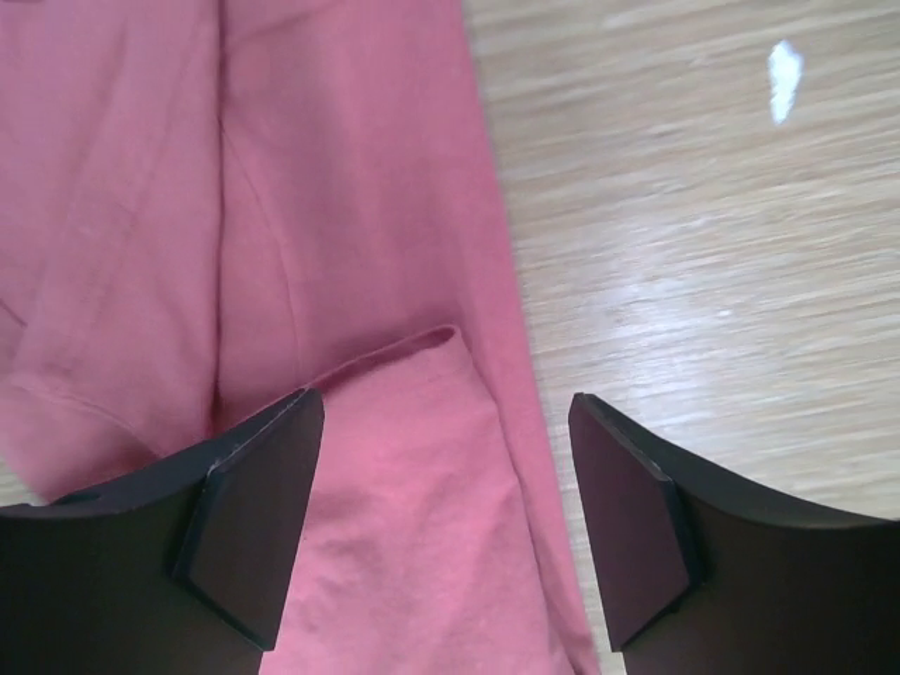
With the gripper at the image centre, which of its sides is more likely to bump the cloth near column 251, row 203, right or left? left
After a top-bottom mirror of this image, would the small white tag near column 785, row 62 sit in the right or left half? right
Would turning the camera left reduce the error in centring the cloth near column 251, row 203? yes
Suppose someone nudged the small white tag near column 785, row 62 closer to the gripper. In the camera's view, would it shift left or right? left
